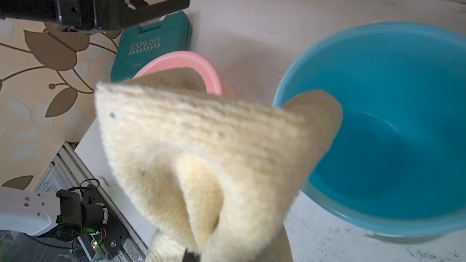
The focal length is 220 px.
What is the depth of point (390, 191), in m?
0.34
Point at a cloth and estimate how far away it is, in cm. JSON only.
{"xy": [214, 161], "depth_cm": 5.4}
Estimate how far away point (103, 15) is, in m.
0.19
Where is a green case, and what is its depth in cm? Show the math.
Location: (147, 42)
Endpoints: (114, 60), (189, 23)
Size in the image = sqrt((189 - 114)^2 + (60 - 23)^2) = 84 px
Real size ≈ 25.3 cm
Depth = focal length * real size / size in the image = 220 * 25.3 / 84 = 66.3 cm
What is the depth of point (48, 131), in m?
0.67
